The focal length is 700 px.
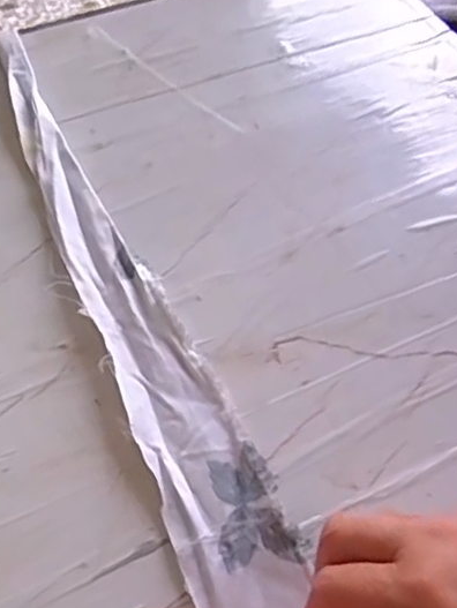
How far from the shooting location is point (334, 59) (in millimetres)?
524

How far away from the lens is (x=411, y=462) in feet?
1.120

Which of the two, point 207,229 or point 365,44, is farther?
point 365,44

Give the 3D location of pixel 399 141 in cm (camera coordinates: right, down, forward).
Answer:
(11.6, -11.0, 46.8)

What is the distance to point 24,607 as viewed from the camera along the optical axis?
310 mm

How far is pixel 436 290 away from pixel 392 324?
3.6cm

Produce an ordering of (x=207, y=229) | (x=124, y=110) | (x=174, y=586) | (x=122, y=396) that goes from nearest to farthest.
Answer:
(x=174, y=586) < (x=122, y=396) < (x=207, y=229) < (x=124, y=110)

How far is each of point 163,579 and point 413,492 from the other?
123 millimetres

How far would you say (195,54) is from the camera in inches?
20.81

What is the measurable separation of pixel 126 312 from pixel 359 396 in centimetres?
13.5

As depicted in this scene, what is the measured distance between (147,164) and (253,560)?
0.260m

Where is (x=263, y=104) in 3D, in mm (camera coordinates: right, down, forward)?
(25, -140, 493)

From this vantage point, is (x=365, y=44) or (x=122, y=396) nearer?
(x=122, y=396)

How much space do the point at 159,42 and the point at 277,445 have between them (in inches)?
13.37

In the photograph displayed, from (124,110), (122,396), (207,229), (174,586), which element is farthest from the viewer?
(124,110)

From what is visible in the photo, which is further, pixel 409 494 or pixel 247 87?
pixel 247 87

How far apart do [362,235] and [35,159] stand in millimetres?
211

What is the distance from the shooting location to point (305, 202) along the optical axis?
1.446 feet

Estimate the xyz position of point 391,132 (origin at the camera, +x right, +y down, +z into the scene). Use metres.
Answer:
(0.112, -0.118, 0.475)

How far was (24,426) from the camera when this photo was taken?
358mm

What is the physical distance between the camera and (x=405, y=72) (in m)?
0.513

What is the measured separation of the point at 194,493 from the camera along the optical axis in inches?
13.22

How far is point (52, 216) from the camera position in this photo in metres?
0.425
